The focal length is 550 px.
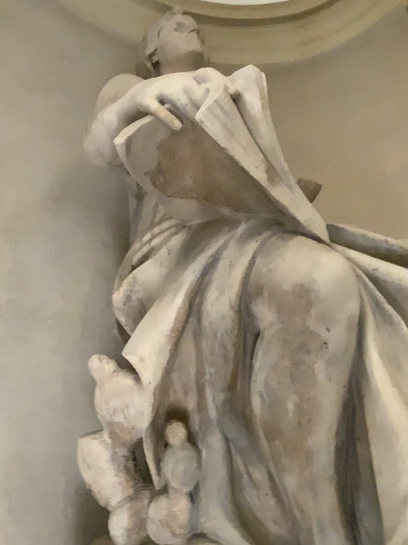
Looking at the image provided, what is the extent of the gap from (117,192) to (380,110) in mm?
1905

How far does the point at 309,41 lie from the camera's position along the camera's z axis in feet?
13.6

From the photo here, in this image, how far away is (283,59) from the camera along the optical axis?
13.5ft

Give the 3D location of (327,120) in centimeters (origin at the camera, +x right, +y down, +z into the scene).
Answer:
(84, -104, 377)

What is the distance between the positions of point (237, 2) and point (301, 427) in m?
3.62

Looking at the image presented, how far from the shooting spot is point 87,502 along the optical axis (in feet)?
6.30

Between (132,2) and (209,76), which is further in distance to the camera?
(132,2)

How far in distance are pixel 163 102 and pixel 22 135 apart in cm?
134

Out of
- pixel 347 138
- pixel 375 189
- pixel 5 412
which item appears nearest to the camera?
pixel 5 412

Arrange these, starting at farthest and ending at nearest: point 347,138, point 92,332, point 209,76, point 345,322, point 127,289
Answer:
point 347,138, point 92,332, point 127,289, point 209,76, point 345,322

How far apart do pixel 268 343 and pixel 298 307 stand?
12 centimetres

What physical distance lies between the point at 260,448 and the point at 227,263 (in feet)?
1.64

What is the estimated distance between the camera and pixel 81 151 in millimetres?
2890

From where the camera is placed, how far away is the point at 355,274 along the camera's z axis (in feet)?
4.52

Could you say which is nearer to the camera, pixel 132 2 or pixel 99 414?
pixel 99 414

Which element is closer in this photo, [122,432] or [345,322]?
[345,322]

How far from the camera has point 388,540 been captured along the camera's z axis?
3.76 feet

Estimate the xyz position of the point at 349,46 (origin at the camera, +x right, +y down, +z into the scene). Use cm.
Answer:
(106, -164, 402)

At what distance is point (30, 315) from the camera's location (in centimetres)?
211

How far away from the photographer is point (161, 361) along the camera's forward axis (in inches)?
53.1

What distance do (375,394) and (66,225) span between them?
170cm

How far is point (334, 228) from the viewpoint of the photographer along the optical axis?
167 cm

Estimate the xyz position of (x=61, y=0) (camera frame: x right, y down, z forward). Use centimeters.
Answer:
(-88, -167, 337)
